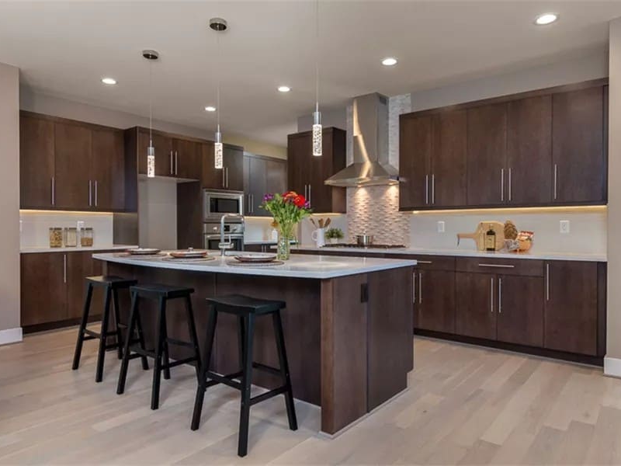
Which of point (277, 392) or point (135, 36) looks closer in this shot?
point (277, 392)

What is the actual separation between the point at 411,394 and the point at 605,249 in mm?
2463

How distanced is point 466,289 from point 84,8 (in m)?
3.97

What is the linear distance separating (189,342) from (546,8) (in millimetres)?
3578

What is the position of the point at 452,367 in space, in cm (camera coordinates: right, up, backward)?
(117, -111, -345)

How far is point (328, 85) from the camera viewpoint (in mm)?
4769

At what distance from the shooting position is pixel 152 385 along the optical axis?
116 inches

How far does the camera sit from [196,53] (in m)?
3.84

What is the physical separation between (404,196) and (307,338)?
268 cm

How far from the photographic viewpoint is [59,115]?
16.9 feet

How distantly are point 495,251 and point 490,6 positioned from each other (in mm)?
2238

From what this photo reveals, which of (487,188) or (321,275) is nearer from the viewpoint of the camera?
(321,275)

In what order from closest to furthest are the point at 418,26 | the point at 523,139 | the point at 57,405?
the point at 57,405 < the point at 418,26 < the point at 523,139

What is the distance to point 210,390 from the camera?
2975 mm

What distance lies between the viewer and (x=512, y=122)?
4.08 metres

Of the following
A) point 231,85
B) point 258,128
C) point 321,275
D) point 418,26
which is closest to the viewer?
point 321,275

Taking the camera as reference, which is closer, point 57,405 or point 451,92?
point 57,405

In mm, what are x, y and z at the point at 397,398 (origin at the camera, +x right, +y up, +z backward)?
(587, -1114, -2816)

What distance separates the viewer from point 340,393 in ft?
7.66

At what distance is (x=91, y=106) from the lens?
546 cm

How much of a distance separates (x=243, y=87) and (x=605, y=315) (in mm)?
4181

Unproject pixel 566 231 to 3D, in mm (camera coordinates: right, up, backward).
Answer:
(2487, 11, -4069)

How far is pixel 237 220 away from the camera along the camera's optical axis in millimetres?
6629
